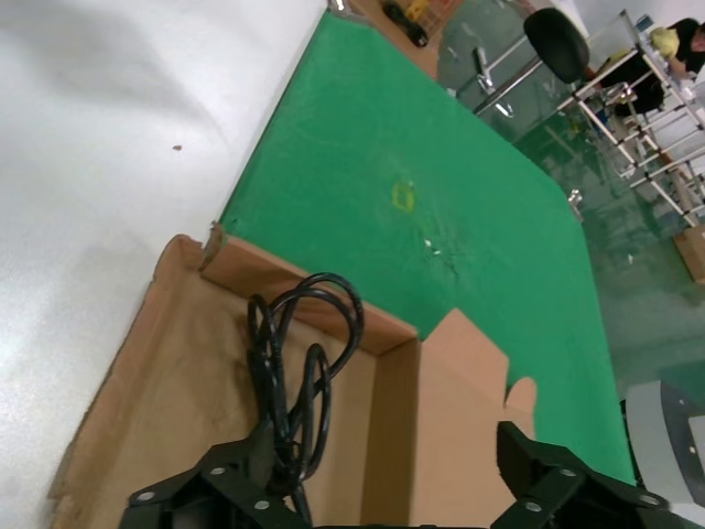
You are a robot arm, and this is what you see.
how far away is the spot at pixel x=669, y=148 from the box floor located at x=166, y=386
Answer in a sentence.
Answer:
The direct distance between the box floor located at x=166, y=386 and the spot at pixel x=669, y=148 works out to 5082 mm.
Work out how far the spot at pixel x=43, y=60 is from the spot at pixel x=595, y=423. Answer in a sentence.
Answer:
The distance separating the spot at pixel x=43, y=60 and the spot at pixel x=595, y=423 is roughly 702 mm.
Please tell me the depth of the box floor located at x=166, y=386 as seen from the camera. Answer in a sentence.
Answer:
The box floor located at x=166, y=386 appears at a camera distance of 275 mm.
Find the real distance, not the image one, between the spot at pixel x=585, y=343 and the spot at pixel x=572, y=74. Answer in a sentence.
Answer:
The estimated distance from the spot at pixel x=572, y=74 to the spot at pixel x=585, y=343 is 1759 mm.
